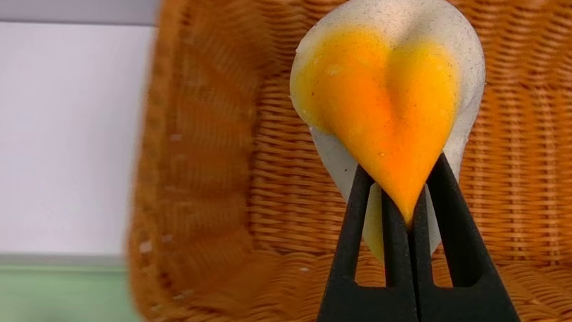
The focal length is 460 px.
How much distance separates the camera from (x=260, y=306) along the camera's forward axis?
22.2cm

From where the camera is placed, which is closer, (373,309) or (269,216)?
(373,309)

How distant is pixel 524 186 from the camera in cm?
28.2

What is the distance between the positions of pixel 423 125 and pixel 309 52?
1.36 inches

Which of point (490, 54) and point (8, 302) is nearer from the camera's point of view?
point (490, 54)

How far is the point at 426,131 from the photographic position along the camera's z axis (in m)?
0.092

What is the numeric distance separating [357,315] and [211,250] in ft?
0.646

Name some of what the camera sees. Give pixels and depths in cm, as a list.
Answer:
- folded fried egg [389, 96]: 9.8 cm

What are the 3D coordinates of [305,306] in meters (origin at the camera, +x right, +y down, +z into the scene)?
(0.010, 0.070, 0.222)

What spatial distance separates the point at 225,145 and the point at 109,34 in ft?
0.455

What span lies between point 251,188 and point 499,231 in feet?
0.529

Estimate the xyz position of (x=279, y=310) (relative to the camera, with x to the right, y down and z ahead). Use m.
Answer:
(-0.003, 0.070, 0.218)

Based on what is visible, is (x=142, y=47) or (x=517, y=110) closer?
(x=517, y=110)

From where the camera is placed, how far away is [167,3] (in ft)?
0.813

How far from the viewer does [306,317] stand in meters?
0.209

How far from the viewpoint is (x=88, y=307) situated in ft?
0.991

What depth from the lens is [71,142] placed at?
0.334 meters

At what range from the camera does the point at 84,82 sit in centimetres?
34.5
